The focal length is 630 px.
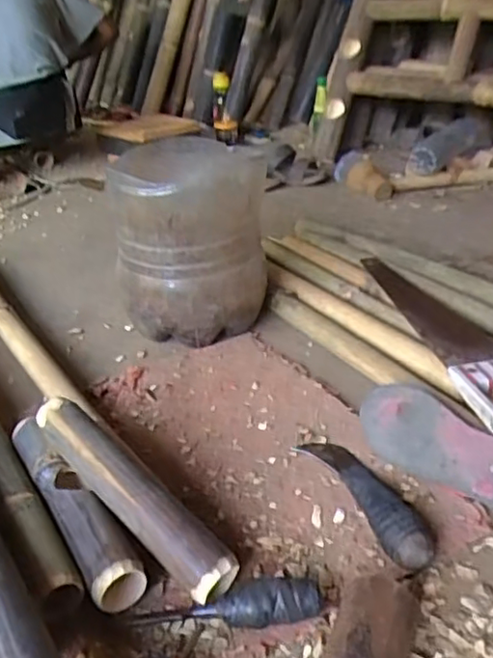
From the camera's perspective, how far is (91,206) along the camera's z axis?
158.7cm

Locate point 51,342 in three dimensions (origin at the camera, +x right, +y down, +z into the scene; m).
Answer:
(-0.315, 0.022, 1.007)

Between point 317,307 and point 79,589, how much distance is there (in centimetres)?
58.2

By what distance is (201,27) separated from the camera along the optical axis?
2.378 metres

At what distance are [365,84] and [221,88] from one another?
0.643 metres

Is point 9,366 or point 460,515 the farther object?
point 9,366

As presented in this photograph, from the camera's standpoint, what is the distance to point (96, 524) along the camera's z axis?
60.1 centimetres

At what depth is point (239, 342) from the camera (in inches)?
38.91

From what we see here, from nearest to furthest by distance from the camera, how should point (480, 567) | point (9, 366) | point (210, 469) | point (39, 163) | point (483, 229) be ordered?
point (480, 567) < point (210, 469) < point (9, 366) < point (483, 229) < point (39, 163)

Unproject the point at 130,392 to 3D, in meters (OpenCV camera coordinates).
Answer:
(-0.159, 0.086, 0.861)

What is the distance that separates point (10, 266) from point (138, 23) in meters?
1.737

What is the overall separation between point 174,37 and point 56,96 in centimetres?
105.2

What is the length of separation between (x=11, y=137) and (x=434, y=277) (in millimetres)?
1148

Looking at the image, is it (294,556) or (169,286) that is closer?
(294,556)

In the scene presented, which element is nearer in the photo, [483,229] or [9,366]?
[9,366]

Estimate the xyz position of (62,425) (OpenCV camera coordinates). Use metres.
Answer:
(-0.194, 0.102, 0.659)

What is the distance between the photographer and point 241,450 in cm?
76.3

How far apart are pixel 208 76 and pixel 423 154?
1.022 m

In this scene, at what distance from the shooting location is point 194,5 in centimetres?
256.9

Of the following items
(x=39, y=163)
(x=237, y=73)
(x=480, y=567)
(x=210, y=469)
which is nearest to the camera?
(x=480, y=567)

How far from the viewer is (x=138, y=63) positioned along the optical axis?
105.71 inches

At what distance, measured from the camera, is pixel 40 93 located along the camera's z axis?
1.678m

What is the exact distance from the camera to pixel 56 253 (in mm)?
1340
